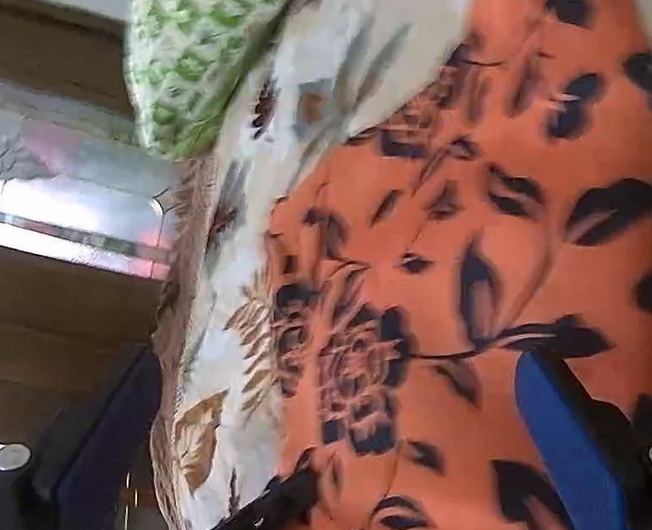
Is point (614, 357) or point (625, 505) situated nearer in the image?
point (625, 505)

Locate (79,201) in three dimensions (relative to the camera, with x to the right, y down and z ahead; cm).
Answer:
(-53.3, -12.6, 103.9)

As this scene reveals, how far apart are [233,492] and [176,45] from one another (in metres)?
0.469

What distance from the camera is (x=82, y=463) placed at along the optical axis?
77mm

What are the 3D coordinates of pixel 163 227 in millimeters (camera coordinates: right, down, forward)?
(-364, -77, 1130)

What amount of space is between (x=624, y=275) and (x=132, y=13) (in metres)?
0.666

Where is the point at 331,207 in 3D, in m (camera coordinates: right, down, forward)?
(0.003, -0.030, 0.273)

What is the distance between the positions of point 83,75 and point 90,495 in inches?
46.89

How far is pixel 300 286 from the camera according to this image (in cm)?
28.8

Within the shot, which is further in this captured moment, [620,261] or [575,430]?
[620,261]

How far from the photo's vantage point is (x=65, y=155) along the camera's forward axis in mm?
1028

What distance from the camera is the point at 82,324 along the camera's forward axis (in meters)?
0.990

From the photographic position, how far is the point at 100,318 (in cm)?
101.4

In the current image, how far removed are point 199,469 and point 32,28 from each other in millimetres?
1051

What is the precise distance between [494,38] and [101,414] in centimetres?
17.9

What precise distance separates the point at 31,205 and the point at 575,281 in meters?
1.101

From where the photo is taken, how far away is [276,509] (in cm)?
23.9

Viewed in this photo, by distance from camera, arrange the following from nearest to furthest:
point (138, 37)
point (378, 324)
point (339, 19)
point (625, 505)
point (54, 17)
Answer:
point (625, 505), point (378, 324), point (339, 19), point (138, 37), point (54, 17)

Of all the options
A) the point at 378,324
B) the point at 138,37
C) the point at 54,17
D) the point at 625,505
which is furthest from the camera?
the point at 54,17

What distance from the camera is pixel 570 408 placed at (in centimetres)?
8.8

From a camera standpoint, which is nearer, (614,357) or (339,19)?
(614,357)

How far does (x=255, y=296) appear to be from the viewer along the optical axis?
46.5 centimetres

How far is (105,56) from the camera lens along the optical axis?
3.522ft
